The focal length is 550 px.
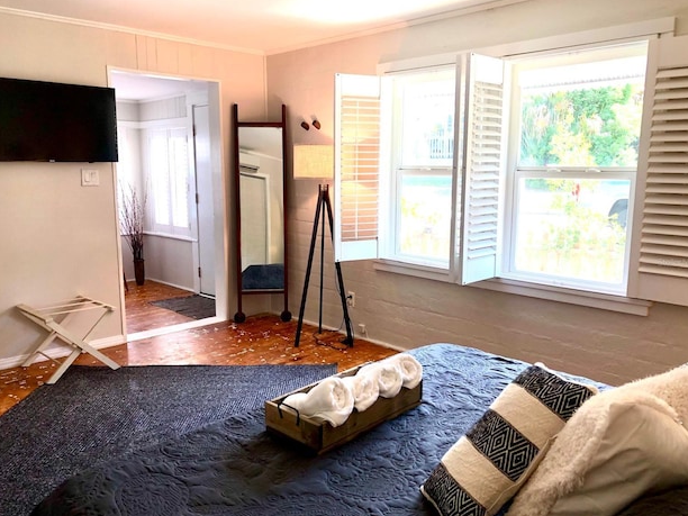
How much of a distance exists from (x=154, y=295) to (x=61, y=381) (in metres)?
2.73

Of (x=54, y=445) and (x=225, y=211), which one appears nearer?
(x=54, y=445)

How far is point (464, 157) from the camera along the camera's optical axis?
330 centimetres

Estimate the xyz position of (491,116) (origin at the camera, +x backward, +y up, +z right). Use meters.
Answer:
(-3.39, 0.87, 0.91)

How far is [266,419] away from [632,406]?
43.1 inches

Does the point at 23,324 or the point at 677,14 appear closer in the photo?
the point at 677,14

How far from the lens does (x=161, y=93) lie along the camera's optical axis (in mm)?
6372

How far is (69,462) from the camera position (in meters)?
2.62

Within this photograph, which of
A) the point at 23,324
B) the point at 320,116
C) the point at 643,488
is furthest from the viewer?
the point at 320,116

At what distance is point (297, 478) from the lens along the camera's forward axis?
1.51 meters

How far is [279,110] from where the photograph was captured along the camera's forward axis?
506 cm

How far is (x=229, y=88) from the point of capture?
16.1 ft

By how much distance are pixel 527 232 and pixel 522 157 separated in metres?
0.48

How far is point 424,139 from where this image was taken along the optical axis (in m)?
4.07

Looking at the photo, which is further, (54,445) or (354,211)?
(354,211)

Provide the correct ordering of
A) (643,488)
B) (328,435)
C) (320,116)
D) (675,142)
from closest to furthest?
(643,488)
(328,435)
(675,142)
(320,116)

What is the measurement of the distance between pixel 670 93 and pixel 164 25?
3.37m

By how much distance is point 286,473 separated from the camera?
60.4 inches

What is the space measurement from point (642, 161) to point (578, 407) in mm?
2022

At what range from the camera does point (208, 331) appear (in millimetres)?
4820

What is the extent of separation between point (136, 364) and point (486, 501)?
3.27 metres

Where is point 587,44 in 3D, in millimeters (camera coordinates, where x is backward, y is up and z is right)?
(-3062, 1182, 1347)

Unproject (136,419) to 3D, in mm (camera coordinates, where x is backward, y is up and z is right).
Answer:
(-3104, -917, -1175)
